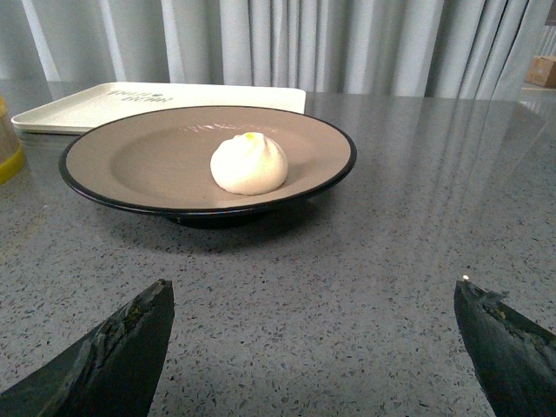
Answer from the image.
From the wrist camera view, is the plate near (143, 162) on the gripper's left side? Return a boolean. true
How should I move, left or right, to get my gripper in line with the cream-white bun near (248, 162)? left
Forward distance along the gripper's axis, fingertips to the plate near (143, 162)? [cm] 20.1 cm
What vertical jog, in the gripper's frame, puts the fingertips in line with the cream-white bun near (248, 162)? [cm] down: 2.3 cm
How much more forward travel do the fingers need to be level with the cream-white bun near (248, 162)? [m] 0.155 m
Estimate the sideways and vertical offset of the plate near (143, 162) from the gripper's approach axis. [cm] left: 12.4 cm, then down: 4.1 cm
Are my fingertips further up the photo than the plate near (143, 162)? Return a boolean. false
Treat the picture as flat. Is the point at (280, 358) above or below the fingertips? below
